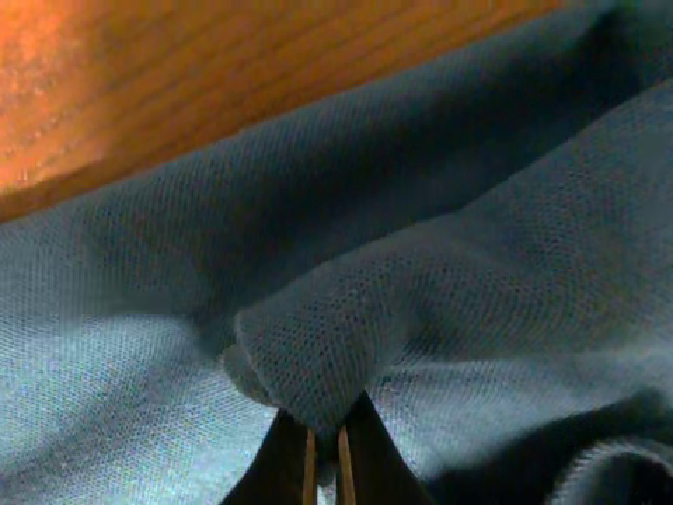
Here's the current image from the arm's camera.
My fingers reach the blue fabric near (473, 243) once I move 0.032 meters to the right, 0.033 meters up and 0.016 meters forward.
